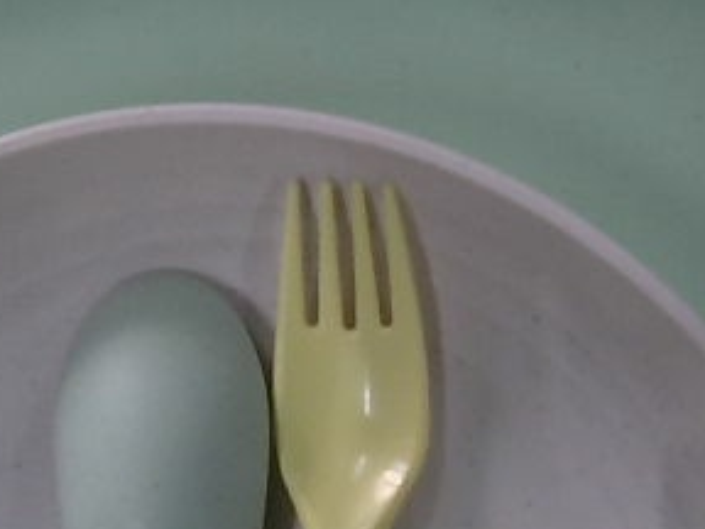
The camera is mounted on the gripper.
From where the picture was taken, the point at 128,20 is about 19.7 cm away.
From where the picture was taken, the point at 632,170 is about 18.7 cm away.
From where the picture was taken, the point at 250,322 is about 18.7 cm away.
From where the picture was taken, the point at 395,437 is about 17.9 cm away.
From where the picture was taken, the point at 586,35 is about 18.8 cm away.
